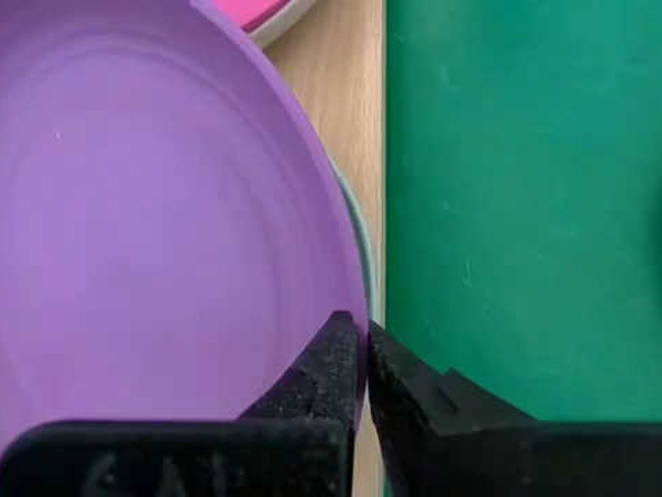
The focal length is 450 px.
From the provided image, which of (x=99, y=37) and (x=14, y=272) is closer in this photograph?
(x=99, y=37)

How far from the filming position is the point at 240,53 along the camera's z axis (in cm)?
11.2

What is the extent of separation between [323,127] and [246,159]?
0.306 ft

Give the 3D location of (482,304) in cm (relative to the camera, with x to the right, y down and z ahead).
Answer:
(6.9, 2.6, 20.8)

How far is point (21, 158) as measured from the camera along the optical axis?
149mm

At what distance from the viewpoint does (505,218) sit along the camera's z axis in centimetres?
21.5

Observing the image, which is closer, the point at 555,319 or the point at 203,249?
the point at 203,249

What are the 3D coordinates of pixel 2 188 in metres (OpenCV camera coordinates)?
(-0.119, -0.022, 0.153)

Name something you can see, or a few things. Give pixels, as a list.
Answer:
- pale green plate (359, 228)

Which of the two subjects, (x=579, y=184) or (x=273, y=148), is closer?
(x=273, y=148)

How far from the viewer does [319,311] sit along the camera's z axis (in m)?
0.119

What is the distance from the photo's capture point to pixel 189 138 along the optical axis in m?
0.129

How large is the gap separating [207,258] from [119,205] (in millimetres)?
36

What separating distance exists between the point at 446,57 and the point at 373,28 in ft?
0.182

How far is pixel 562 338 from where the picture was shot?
19.5cm

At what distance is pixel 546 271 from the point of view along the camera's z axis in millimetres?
204

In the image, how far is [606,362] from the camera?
0.188 meters

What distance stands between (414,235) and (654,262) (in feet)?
0.331
